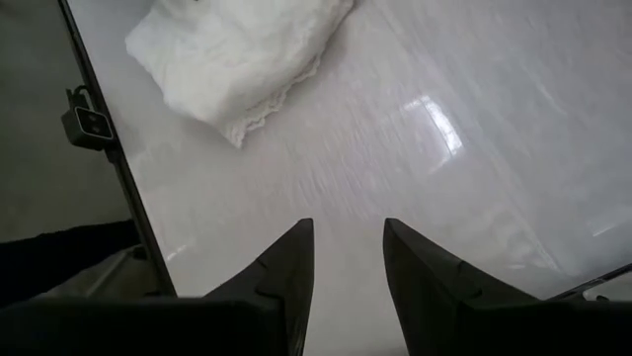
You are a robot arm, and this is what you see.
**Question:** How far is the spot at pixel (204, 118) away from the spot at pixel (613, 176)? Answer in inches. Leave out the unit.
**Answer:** 17.3

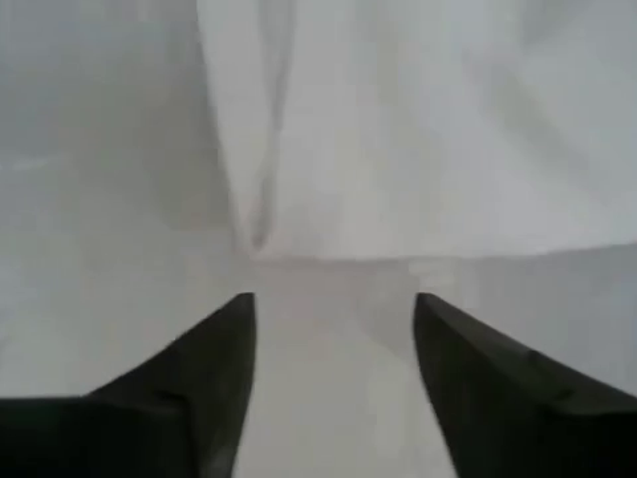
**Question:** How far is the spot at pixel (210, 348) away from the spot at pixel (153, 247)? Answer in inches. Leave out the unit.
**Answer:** 4.0

